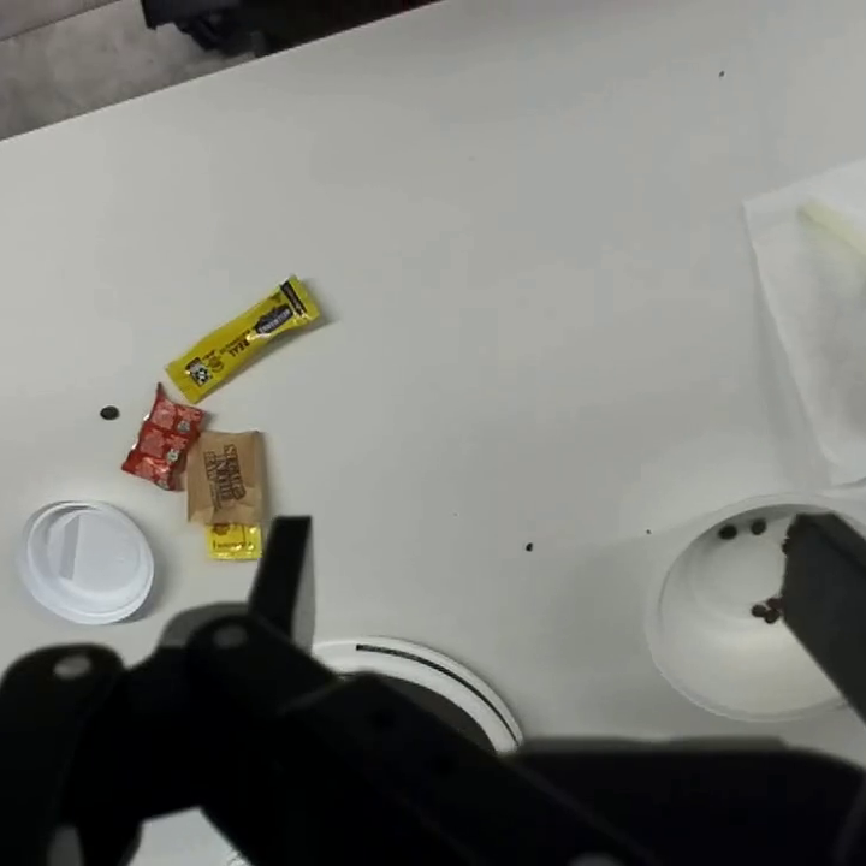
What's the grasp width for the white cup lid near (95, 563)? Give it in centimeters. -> 9.2 cm
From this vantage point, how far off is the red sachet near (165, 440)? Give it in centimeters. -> 56.4 cm
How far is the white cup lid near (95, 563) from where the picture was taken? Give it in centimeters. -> 60.6 cm
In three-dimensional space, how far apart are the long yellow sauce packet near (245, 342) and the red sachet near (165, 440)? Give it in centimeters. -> 8.7 cm
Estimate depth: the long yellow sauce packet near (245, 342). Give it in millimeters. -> 535 mm
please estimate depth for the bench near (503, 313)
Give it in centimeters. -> 52.5 cm
